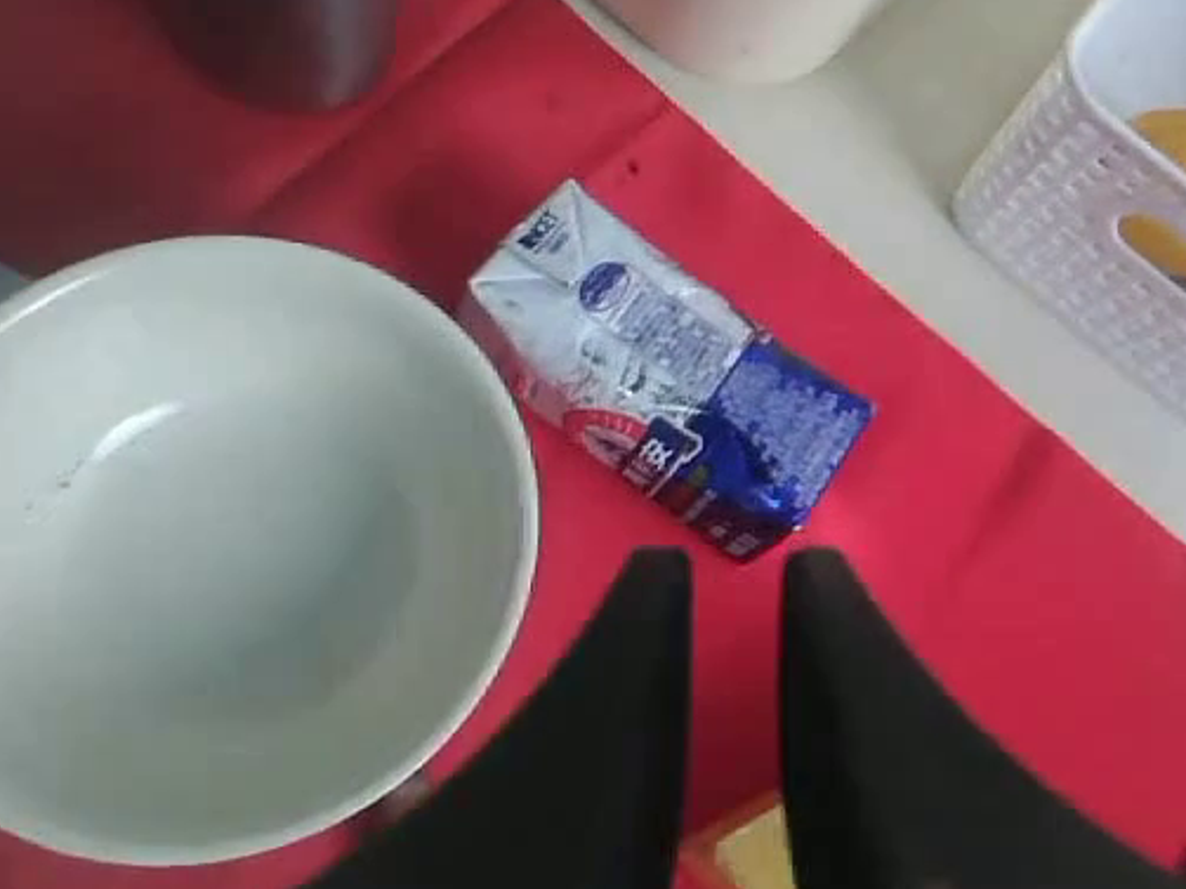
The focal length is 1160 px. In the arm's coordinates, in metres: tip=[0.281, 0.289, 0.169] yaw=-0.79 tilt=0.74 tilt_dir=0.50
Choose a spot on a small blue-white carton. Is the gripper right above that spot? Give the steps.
Small blue-white carton: at (666, 380)
Where the gripper would land: (536, 693)
Offset right in the image ≈ 0.022 m
Offset up in the image ≈ 0.072 m
Image right, in the arm's axes = (cos(yaw), sin(yaw)) = (cos(-0.79), sin(-0.79)) = (0.704, -0.710)
Image up, in the arm's axes = (-sin(yaw), cos(yaw)) = (0.710, 0.704)
Move = offset right * image right + offset up * image up = 0.022 * (0.704, -0.710) + 0.072 * (0.710, 0.704) = (0.067, 0.035) m
Goal = tip + move = (0.281, 0.289) + (0.067, 0.035) = (0.348, 0.324) m
Distance to move = sqrt(0.067^2 + 0.035^2) = 0.076 m
Lined up (within 0.02 m)? 0.076 >= 0.02, so no
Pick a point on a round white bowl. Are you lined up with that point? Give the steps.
Round white bowl: at (218, 545)
Where the gripper would land: (536, 693)
Offset right in the image ≈ -0.078 m
Offset up in the image ≈ 0.032 m
Image right, in the arm's axes = (cos(yaw), sin(yaw)) = (cos(-0.79), sin(-0.79)) = (0.704, -0.710)
Image up, in the arm's axes = (-sin(yaw), cos(yaw)) = (0.710, 0.704)
Move = offset right * image right + offset up * image up = -0.078 * (0.704, -0.710) + 0.032 * (0.710, 0.704) = (-0.032, 0.078) m
Goal = tip + move = (0.281, 0.289) + (-0.032, 0.078) = (0.249, 0.367) m
Distance to move = sqrt((-0.032)^2 + 0.078^2) = 0.084 m
Lined up (within 0.02 m)? 0.084 >= 0.02, so no
